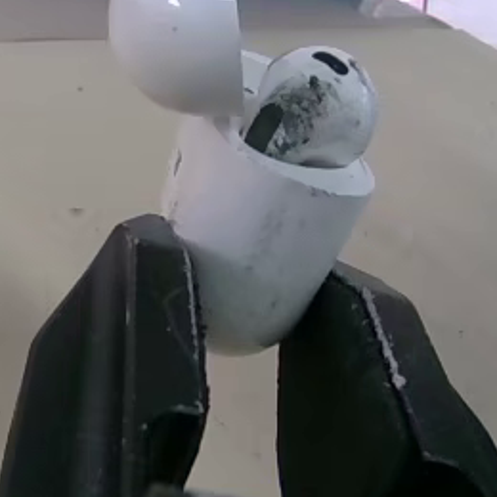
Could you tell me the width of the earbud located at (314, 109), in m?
0.012m
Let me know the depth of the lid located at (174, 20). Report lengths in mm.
71mm
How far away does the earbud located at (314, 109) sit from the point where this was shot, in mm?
73mm
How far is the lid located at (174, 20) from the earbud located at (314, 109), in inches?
0.6in
